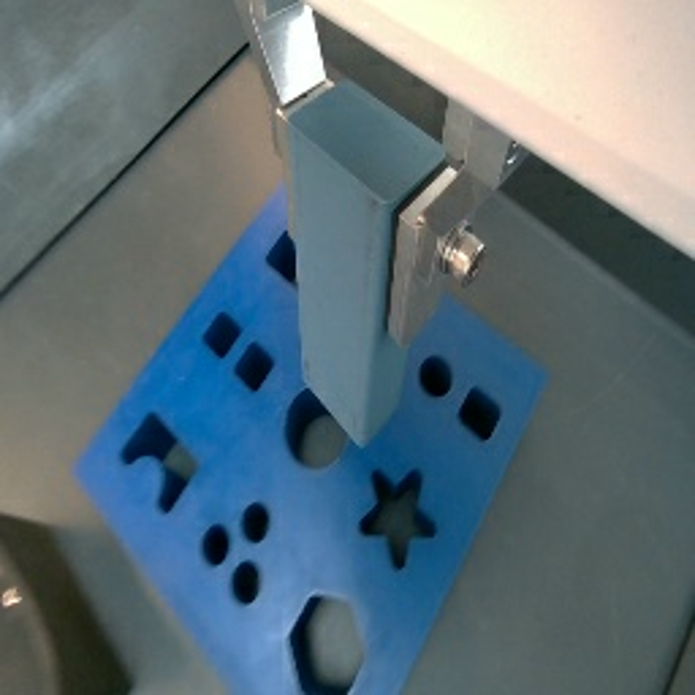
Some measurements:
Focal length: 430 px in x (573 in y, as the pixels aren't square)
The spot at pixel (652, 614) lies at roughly 26.8 cm from the camera.
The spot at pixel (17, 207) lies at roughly 39.4 cm from the camera.
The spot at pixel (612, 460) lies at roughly 30.0 cm from the camera.
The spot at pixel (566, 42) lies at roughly 6.4 cm from the camera.
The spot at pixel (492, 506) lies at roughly 29.9 cm from the camera.
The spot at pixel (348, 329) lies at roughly 15.0 cm from the camera.
